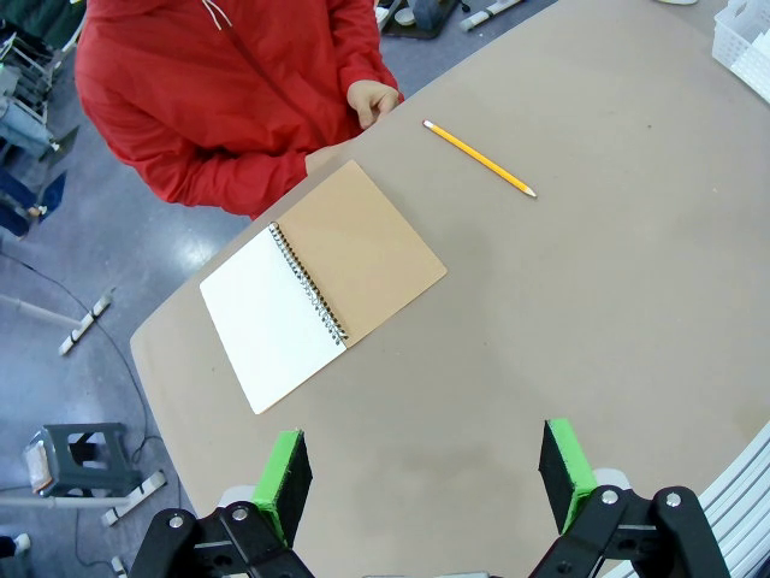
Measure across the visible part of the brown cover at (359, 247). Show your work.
Physical size: about 12.9 cm
Edges: (317, 283), (400, 214)
Apparent size = sqrt((400 - 317)^2 + (283 - 214)^2) = 108 px
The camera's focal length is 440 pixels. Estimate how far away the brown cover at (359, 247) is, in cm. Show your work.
Depth = focal length * physical size / apparent size = 440 * 12.9 / 108 = 52.6 cm
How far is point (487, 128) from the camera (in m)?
0.507
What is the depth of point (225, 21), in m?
0.455
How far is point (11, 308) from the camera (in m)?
2.304
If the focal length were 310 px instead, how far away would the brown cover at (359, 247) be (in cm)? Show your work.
Depth = focal length * physical size / apparent size = 310 * 12.9 / 108 = 37.0 cm
